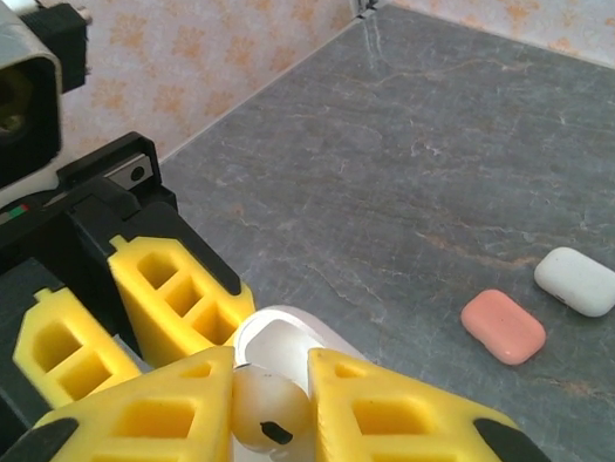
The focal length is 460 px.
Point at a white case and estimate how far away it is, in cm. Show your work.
Position in the image: (580, 280)
Endpoints: (565, 303), (593, 261)
Size in the image = sqrt((593 - 565)**2 + (303 - 261)**2) = 50 px
Real size ~ 4.3 cm
Depth = focal length * real size / size in the image = 460 * 4.3 / 50 = 39.6 cm
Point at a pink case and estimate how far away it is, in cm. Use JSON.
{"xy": [504, 326], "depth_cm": 36.5}
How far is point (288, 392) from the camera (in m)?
0.086
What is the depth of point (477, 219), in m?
0.456
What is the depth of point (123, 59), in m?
0.659
